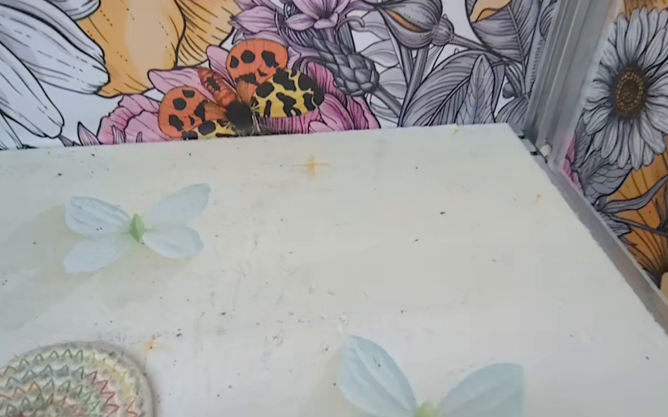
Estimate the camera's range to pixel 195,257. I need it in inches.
About 12.7 inches from the camera.
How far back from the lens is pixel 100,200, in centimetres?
Pixel 100,200 sits about 36.9 centimetres away.
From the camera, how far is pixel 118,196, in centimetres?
It's about 37.3 centimetres away.
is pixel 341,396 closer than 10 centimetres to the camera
no
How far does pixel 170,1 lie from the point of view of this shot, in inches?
Roughly 15.8 inches.
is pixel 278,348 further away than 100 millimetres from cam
yes
